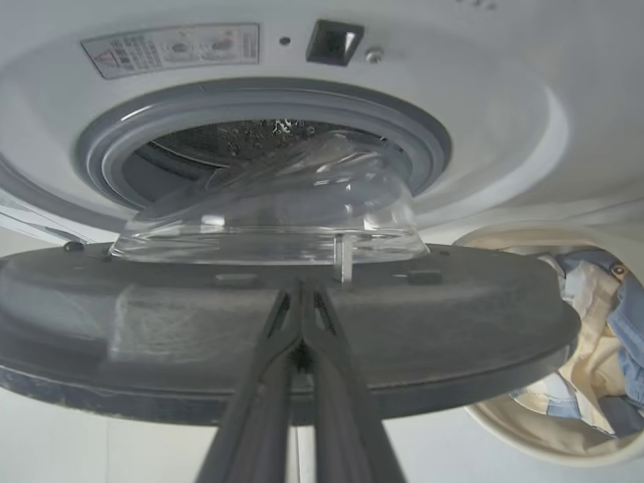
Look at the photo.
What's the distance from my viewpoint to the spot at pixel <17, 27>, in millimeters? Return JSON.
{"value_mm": 113}
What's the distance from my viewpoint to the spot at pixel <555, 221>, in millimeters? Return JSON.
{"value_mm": 338}
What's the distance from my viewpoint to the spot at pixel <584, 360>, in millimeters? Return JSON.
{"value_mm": 347}
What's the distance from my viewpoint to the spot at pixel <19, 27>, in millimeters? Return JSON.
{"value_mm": 114}
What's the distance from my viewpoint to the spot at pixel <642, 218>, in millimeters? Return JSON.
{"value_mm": 309}
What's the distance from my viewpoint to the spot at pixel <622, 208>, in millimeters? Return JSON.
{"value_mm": 290}
